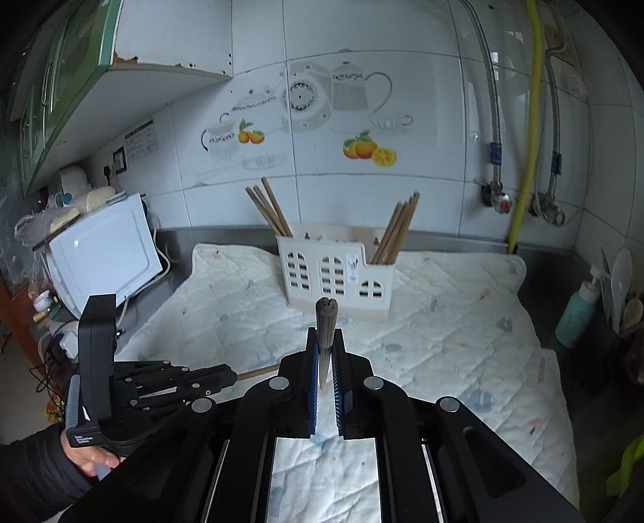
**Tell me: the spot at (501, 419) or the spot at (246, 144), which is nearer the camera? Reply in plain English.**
Of the spot at (501, 419) and the spot at (246, 144), the shallower in depth is the spot at (501, 419).

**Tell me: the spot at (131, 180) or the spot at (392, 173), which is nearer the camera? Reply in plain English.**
Of the spot at (131, 180) and the spot at (392, 173), the shallower in depth is the spot at (392, 173).

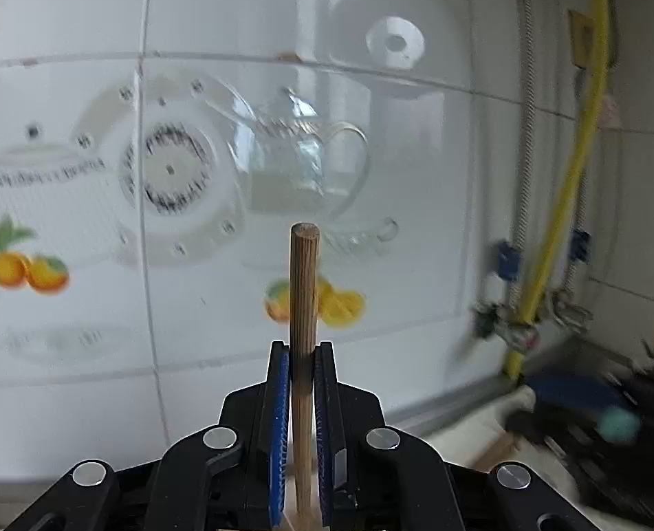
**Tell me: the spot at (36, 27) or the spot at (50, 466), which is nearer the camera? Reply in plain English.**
Of the spot at (36, 27) and the spot at (50, 466), the shallower in depth is the spot at (36, 27).

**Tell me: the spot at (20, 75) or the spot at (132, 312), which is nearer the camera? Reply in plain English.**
Of the spot at (20, 75) and the spot at (132, 312), the shallower in depth is the spot at (20, 75).

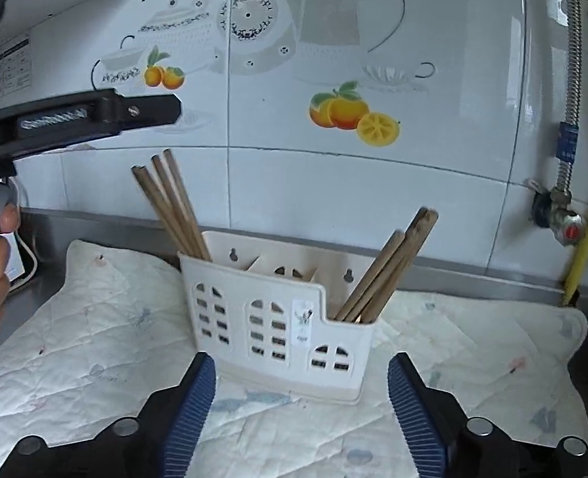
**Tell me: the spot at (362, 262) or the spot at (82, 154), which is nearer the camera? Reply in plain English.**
Of the spot at (362, 262) and the spot at (82, 154), the shallower in depth is the spot at (362, 262).

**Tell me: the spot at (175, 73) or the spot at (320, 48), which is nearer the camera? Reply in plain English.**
Of the spot at (175, 73) and the spot at (320, 48), the shallower in depth is the spot at (320, 48).

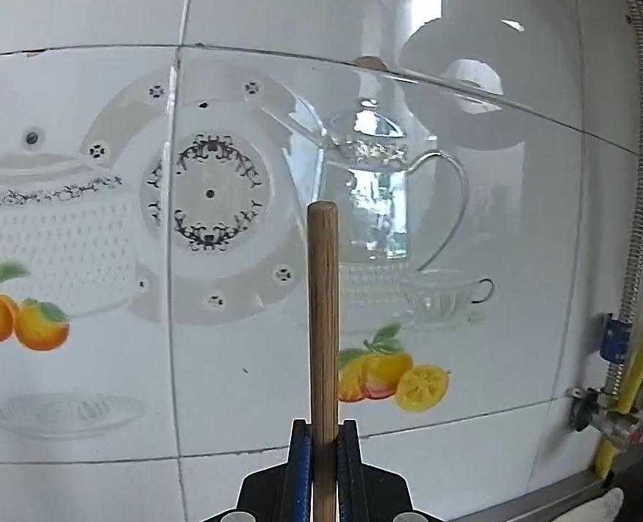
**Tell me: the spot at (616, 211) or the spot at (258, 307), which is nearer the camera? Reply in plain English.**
Of the spot at (616, 211) and the spot at (258, 307), the shallower in depth is the spot at (258, 307).

